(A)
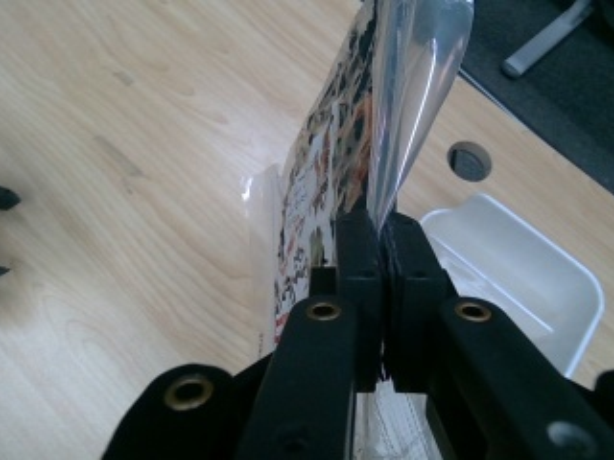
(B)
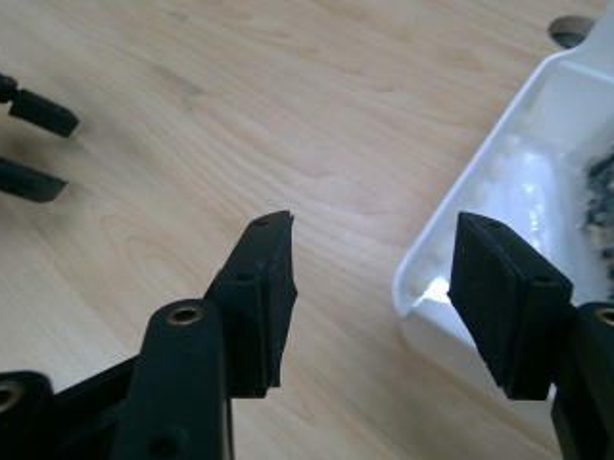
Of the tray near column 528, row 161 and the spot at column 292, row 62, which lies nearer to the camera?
The tray near column 528, row 161
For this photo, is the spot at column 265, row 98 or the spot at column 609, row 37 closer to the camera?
The spot at column 609, row 37
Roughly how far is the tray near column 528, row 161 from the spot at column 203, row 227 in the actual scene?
Approx. 22.9 centimetres
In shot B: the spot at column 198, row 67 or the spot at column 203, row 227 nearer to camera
The spot at column 203, row 227
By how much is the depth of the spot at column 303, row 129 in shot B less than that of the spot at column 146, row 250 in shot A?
5.1 centimetres
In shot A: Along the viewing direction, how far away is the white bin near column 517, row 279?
Approx. 33.4 centimetres
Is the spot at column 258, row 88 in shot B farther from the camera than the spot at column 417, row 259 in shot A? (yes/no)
Yes
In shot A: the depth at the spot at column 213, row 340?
Approx. 35.1 centimetres
